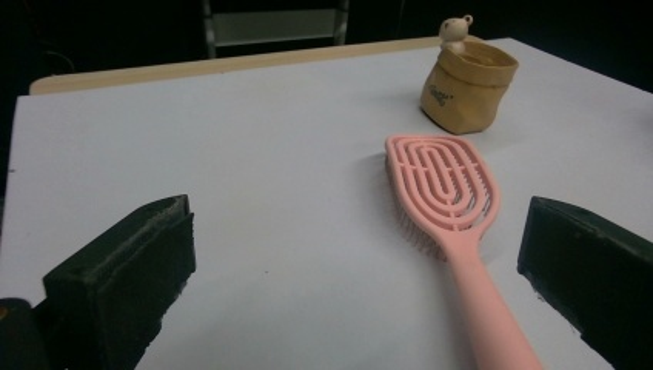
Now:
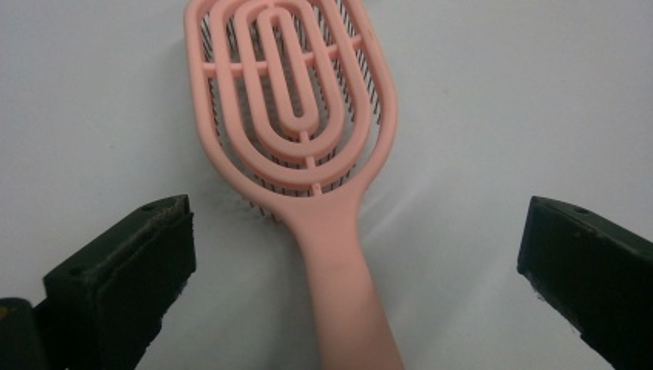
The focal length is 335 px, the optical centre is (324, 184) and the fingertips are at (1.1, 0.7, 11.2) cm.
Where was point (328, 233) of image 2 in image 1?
[463, 249]
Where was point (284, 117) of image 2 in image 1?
[438, 192]
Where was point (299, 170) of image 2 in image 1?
[446, 217]
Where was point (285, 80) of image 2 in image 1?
[438, 177]
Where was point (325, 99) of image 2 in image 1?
[459, 189]
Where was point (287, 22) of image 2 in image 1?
[436, 153]
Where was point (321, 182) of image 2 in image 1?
[458, 225]
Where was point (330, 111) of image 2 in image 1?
[462, 194]
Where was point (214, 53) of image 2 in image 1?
[402, 159]
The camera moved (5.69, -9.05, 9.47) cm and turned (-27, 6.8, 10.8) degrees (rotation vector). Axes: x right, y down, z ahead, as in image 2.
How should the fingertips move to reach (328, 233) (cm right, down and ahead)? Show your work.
Same point in image 1: (463, 249)
Lens distortion: small
With the camera's turn undone = (463, 249) rotated by (27, -6.8, -10.8) degrees = (417, 65)
Disparity in y = 65 − 233 = -168 px
Pixels from centre = 65 − 184 = -119 px
Depth = (focal length × move down − pixels from centre × move ahead) / disparity = (335 × (-9.05) − (-119) × 9.47) / (-168) = (-3031.75 − (-1126.93)) / (-168) = -1904.82 / (-168) = 11.3 cm
Right of the camera = (x − centre x) × depth / focal length = (328 − 324) × 11.3 / 335 = 0.1 cm
Down from the camera = (y − centre y) × depth / focal length = (233 − 184) × 11.3 / 335 = 1.7 cm
Offset = (right, down, depth) − fingertips = (0.1, 1.7, 11.3) − (1.1, 0.7, 11.2) = (-1.0, 1.0, 0.1) cm
Between the fingers? yes
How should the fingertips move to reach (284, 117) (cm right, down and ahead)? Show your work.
Same point in image 1: (438, 192)
Lens distortion: small
With the camera's turn undone = (438, 192) rotated by (27, -6.8, -10.8) degrees = (389, 6)
Disparity in y = 6 − 117 = -111 px
Pixels from centre = 6 − 184 = -178 px
Depth = (focal length × move down − pixels from centre × move ahead) / disparity = (335 × (-9.05) − (-178) × 9.47) / (-111) = (-3031.75 − (-1685.66)) / (-111) = -1346.09 / (-111) = 12.1 cm
Right of the camera = (x − centre x) × depth / focal length = (284 − 324) × 12.1 / 335 = -1.4 cm
Down from the camera = (y − centre y) × depth / focal length = (117 − 184) × 12.1 / 335 = -2.4 cm
Offset = (right, down, depth) − fingertips = (-1.4, -2.4, 12.1) − (1.1, 0.7, 11.2) = (-2.5, -3.1, 0.9) cm
Between the fingers? no
